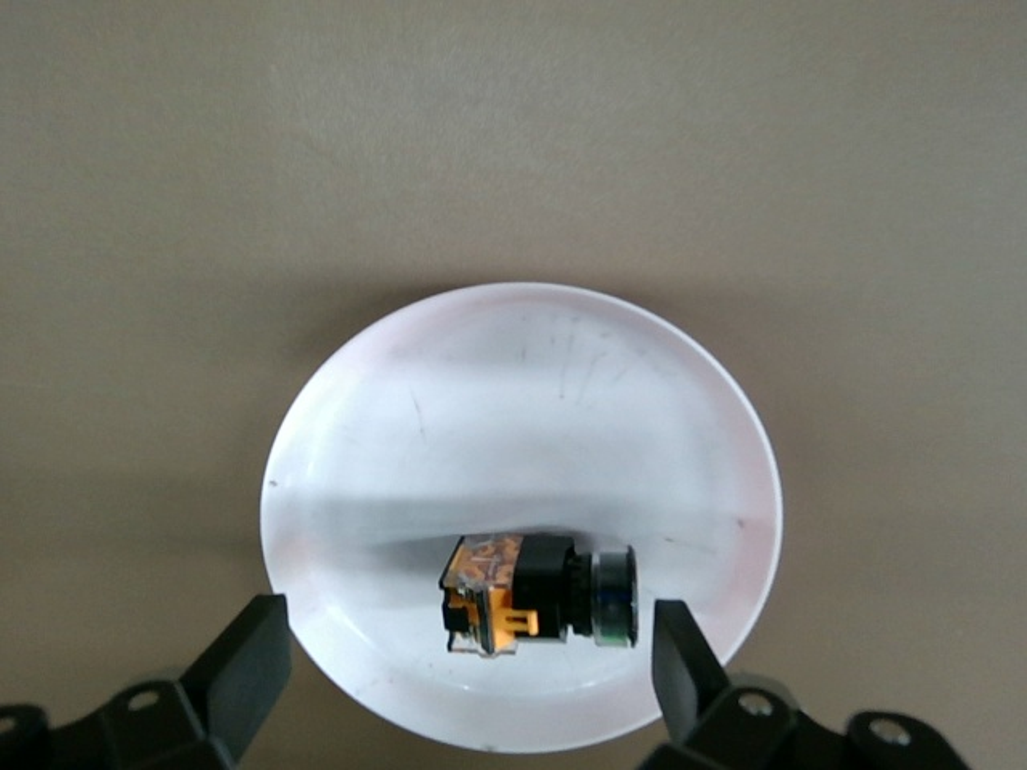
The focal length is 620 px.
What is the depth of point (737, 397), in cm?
20.8
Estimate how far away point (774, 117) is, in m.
0.203
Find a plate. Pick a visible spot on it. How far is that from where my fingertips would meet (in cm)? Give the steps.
Where the fingertips would meet: at (476, 613), depth ≈ 16.4 cm
Plate: at (498, 408), depth ≈ 22.7 cm
Ahead = object depth − fingertip depth = 22.7 − 16.4 = 6.3 cm
Right of the fingertips ≈ 0.4 cm
Down from the fingertips ≈ -5.2 cm
Total distance = √(ahead² + right² + down²) = √(6.3² + 0.4² + (-5.2)²) = 8.2 cm
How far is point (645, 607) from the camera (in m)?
0.248
